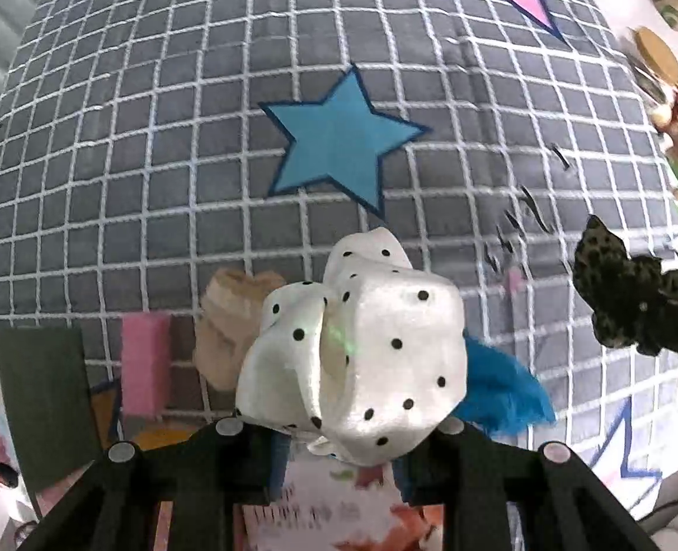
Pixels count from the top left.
the point at <468, 211> range from camera: 0.256 metres
depth at the point at <241, 32>: 0.265 metres
farther from viewpoint the point at <474, 41> vs the point at <434, 508>: the point at <474, 41>
more distant: the point at <586, 297> or the point at <261, 438>: the point at <586, 297>
the point at <496, 116> distance to camera: 0.263 metres
Euclidean distance the point at <241, 32> to the point at <434, 508>: 0.395 metres
